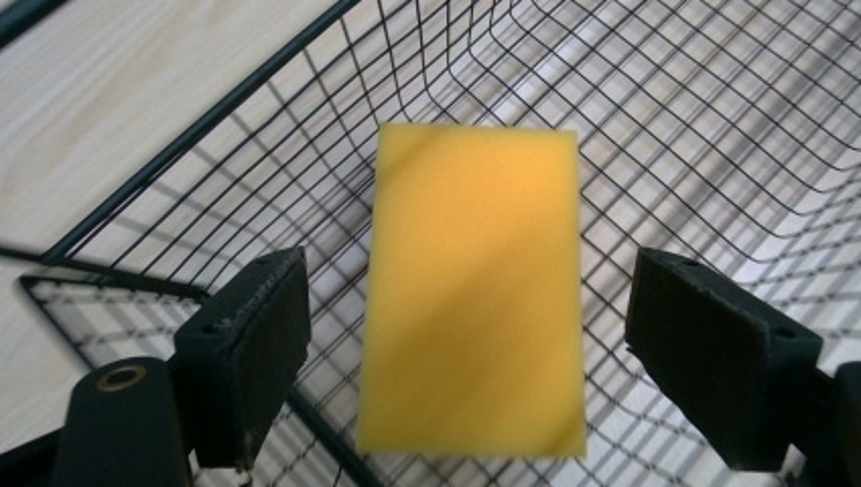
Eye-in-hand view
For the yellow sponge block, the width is 65 mm.
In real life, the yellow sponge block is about 102 mm long.
